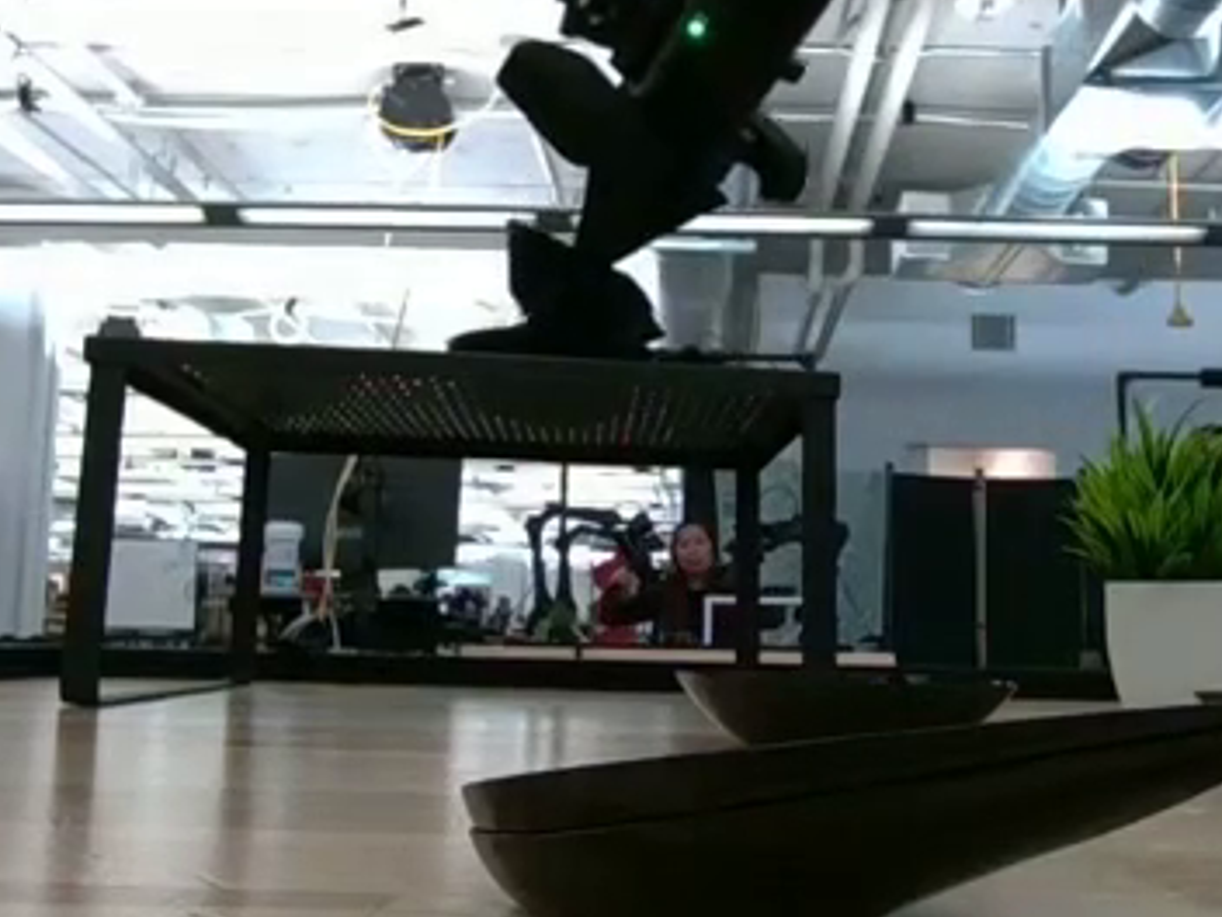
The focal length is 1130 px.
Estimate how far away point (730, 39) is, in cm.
49.9
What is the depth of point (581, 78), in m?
0.472
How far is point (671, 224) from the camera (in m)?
0.573
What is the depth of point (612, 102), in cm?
47.4
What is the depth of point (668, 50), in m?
0.514
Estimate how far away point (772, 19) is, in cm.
49.5
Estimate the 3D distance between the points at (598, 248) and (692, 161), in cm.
6.3
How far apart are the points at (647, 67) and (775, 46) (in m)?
0.061
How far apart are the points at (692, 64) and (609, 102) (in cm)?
5.8
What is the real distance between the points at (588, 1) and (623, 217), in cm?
9.6
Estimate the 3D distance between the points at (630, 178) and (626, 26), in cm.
7.3
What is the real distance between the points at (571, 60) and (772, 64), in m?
0.094
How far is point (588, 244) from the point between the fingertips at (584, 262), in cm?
1.8
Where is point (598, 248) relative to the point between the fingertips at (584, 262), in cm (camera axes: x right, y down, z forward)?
0.9, -0.2, -2.2
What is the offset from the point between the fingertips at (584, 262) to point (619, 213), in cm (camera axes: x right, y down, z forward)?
2.1, -1.4, -4.2
